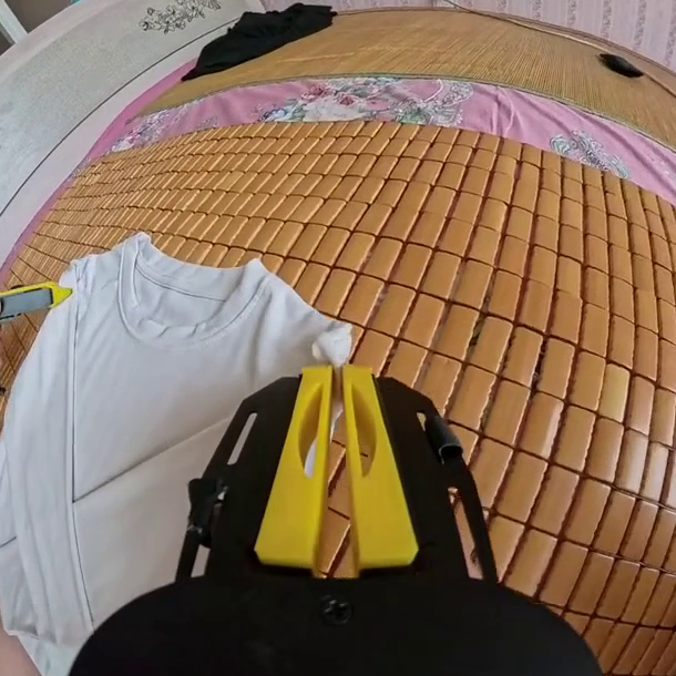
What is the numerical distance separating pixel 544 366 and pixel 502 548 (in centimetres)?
12.0

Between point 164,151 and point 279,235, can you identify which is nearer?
point 279,235

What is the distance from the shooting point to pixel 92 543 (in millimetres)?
197

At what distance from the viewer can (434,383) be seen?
0.645 ft

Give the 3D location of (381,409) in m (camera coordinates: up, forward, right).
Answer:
(-0.022, 0.094, 0.013)

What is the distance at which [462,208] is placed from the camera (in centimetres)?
25.6

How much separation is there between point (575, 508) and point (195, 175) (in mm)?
557

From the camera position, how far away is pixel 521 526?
0.478ft

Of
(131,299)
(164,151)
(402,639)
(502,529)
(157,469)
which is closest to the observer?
(402,639)

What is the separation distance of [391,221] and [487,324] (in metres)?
0.125

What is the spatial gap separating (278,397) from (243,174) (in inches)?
14.62

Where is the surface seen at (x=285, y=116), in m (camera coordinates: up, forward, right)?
(0.350, 0.428, -0.082)

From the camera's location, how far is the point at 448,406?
0.618 ft

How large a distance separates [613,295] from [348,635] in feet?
0.916

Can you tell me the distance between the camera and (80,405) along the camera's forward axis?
0.882 feet

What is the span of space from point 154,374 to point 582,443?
339mm

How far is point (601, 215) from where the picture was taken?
0.736 ft

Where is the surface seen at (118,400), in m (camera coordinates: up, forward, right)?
(-0.056, 0.256, -0.213)

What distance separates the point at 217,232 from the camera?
32.0 cm

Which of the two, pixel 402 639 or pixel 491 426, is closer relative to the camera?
pixel 402 639

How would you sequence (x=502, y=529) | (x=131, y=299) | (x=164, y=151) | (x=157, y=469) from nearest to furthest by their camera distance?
(x=502, y=529)
(x=157, y=469)
(x=131, y=299)
(x=164, y=151)

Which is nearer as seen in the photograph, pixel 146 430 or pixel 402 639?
pixel 402 639

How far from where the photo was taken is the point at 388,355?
0.213 m
